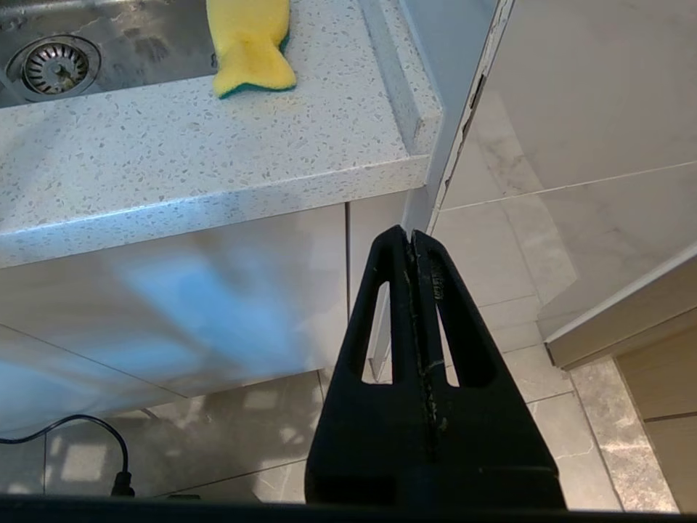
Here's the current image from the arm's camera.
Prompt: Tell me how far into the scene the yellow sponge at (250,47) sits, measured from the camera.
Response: 323 mm.

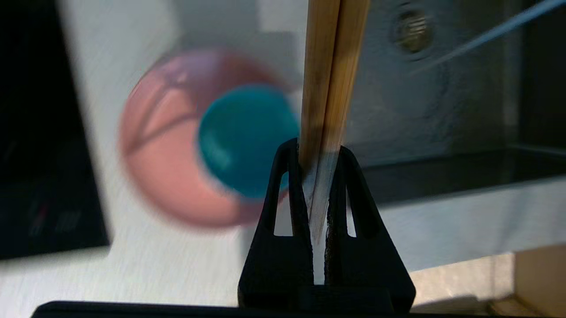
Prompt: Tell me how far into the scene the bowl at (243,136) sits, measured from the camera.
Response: 293 mm.

